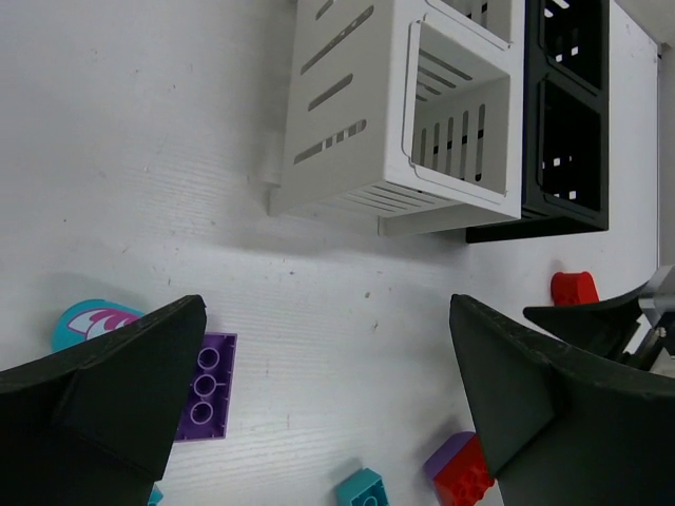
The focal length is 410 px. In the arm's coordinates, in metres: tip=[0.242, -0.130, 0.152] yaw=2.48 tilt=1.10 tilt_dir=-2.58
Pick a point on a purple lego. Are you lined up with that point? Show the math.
Purple lego: pixel (205, 411)
Where the gripper would land, going straight down: (212, 304)
Offset right in the image ~ -0.007 m
Offset up in the image ~ -0.065 m
Image right, in the arm's axes = (cos(yaw), sin(yaw)) = (cos(2.48), sin(2.48)) = (-0.789, 0.614)
Image up, in the arm's axes = (-sin(yaw), cos(yaw)) = (-0.614, -0.789)
Move = offset right * image right + offset up * image up = -0.007 * (-0.789, 0.614) + (-0.065) * (-0.614, -0.789) = (0.045, 0.047) m
Goal = tip + move = (0.242, -0.130) + (0.045, 0.047) = (0.287, -0.083) m
Distance to move = sqrt(0.045**2 + 0.047**2) = 0.065 m
Lined up (within 0.02 m)? 0.065 >= 0.02, so no
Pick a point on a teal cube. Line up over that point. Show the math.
Teal cube: pixel (362, 489)
Where the gripper would land, going straight down: (212, 304)
Offset right in the image ~ 0.108 m
Offset up in the image ~ -0.137 m
Image right, in the arm's axes = (cos(yaw), sin(yaw)) = (cos(2.48), sin(2.48)) = (-0.789, 0.614)
Image up, in the arm's axes = (-sin(yaw), cos(yaw)) = (-0.614, -0.789)
Move = offset right * image right + offset up * image up = 0.108 * (-0.789, 0.614) + (-0.137) * (-0.614, -0.789) = (-0.001, 0.174) m
Goal = tip + move = (0.242, -0.130) + (-0.001, 0.174) = (0.241, 0.044) m
Distance to move = sqrt((-0.001)**2 + 0.174**2) = 0.174 m
Already lined up (within 0.02 m)? 0.174 >= 0.02, so no
